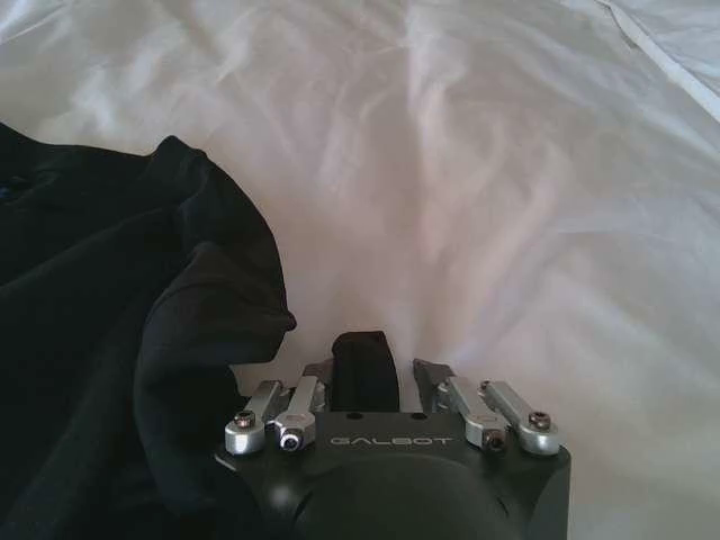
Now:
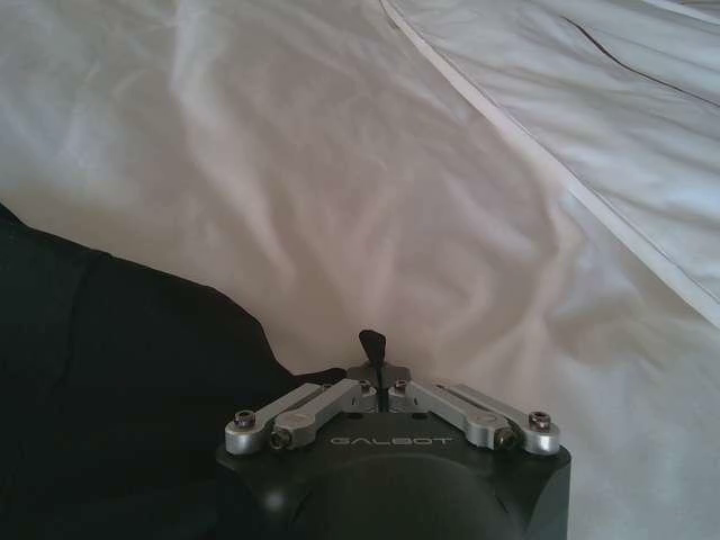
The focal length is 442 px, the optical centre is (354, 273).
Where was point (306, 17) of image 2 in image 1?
[537, 37]
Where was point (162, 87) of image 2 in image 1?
[401, 111]
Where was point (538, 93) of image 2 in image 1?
out of view
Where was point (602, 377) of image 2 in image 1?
out of view
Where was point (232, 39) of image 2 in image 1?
[465, 63]
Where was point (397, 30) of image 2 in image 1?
[640, 51]
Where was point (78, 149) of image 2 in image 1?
[332, 171]
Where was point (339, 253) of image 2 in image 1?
[594, 321]
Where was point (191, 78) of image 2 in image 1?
[428, 103]
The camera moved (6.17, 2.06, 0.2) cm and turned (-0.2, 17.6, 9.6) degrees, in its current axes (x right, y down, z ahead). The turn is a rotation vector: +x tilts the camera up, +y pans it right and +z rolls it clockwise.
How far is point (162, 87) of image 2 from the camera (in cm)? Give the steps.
Same point in image 1: (401, 111)
Lens distortion: small
With the camera's turn undone = (401, 111) rotated by (0.2, -17.6, -9.6) degrees = (235, 111)
Parallax in x = 235 - 162 = 73 px
Pixels from centre = 235 - 354 = -119 px
Depth = (focal length * move right - pixels from centre * move ahead) / parallax = (442 * 6.17 - (-119) * 0.2) / 73 = (2727.14 - (-23.8)) / 73 = 2750.94 / 73 = 37.7 cm
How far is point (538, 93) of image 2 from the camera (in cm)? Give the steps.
Same point in image 1: out of view, so can't triangulate
Estimated depth: about 41.5 cm
